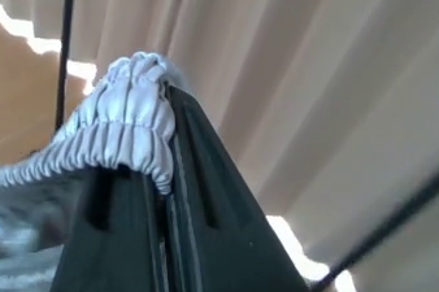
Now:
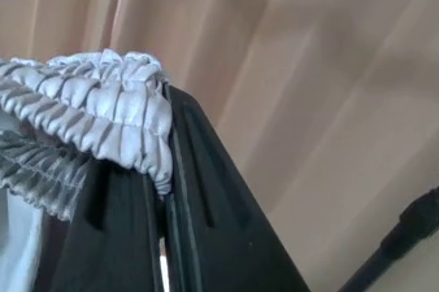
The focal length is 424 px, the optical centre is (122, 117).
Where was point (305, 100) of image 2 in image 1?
[405, 11]
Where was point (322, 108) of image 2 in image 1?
[424, 20]
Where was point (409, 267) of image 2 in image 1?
out of view
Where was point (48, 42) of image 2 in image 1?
out of view
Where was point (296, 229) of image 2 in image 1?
[379, 153]
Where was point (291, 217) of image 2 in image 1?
[374, 140]
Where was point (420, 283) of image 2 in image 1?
out of view
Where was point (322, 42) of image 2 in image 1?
out of view
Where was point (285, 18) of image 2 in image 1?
out of view
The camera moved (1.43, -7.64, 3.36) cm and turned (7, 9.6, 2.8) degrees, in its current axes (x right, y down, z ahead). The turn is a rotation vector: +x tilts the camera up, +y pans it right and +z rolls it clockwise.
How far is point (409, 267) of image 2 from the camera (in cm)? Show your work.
In image 1: out of view, so can't triangulate
Depth by eye ~ 83.5 cm
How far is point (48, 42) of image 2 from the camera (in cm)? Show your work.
In image 1: out of view, so can't triangulate
Depth by eye ~ 101.3 cm
